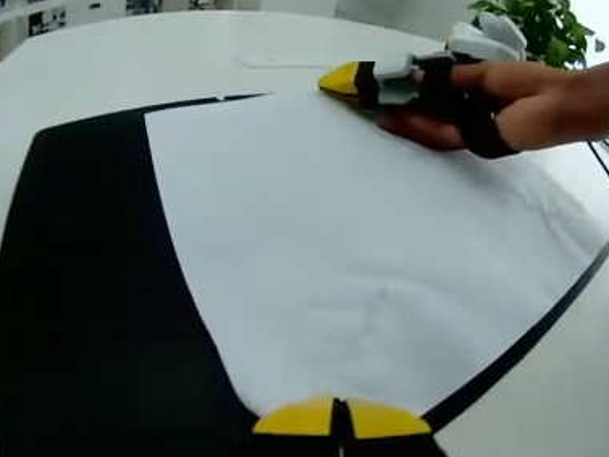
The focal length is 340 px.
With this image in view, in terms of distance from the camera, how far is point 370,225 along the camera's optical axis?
0.195 meters

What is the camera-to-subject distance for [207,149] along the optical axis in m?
0.236

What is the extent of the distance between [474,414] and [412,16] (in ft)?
10.691

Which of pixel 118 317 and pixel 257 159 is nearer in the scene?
pixel 118 317

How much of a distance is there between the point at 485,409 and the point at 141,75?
448mm

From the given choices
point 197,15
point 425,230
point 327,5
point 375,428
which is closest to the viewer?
point 375,428

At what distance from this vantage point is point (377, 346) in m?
0.137

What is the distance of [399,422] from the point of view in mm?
85

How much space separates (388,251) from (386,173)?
8.0cm

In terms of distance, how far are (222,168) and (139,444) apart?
17.1cm

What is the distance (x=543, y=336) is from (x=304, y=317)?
0.470 feet

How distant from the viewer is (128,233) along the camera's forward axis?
16.8 centimetres

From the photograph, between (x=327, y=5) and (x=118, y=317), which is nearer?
(x=118, y=317)

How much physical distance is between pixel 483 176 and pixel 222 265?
233mm

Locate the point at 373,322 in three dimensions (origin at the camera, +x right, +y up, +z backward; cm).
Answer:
(3.1, -4.2, -14.6)

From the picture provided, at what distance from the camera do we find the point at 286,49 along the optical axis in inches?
20.10

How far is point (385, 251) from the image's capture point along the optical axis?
181 mm

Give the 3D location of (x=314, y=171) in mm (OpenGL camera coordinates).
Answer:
(6, 38, -230)

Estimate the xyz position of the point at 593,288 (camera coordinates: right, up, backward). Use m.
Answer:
(0.232, -0.047, -0.199)

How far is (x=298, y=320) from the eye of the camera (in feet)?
0.469

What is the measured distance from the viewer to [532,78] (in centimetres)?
19.0

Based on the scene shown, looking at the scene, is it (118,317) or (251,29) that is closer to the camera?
(118,317)

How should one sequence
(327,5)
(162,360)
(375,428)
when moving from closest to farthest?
1. (375,428)
2. (162,360)
3. (327,5)
